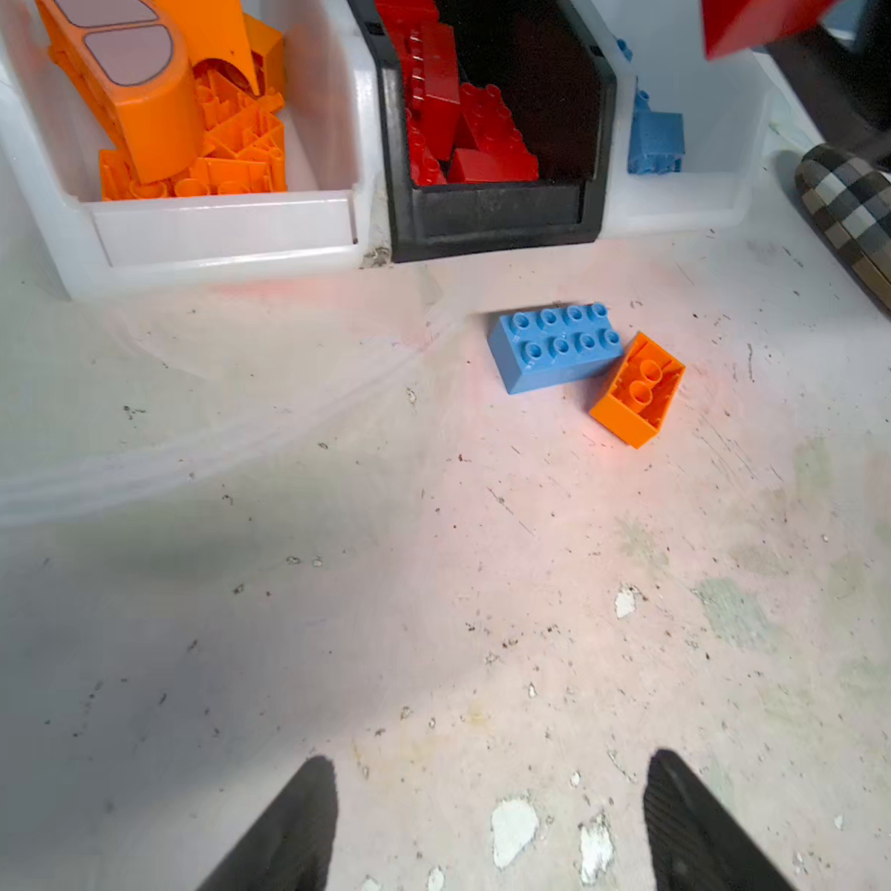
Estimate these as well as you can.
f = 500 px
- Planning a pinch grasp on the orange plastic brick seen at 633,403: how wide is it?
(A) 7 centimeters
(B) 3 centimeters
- B
